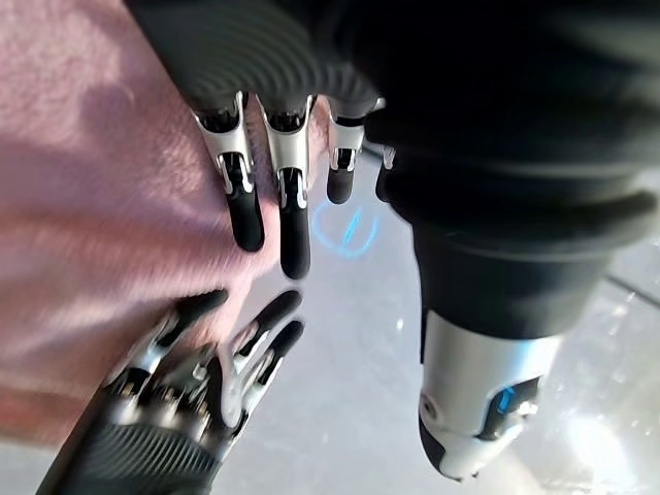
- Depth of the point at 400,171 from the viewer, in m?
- 0.065 m.
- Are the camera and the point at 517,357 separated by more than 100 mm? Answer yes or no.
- No.
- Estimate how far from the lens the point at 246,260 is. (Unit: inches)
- It's roughly 6.7 in from the lens.
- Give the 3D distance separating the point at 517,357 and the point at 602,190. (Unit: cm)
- I'd say 3.7 cm.
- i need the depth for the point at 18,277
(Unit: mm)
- 150 mm, roughly.
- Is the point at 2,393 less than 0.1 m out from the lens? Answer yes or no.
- No.
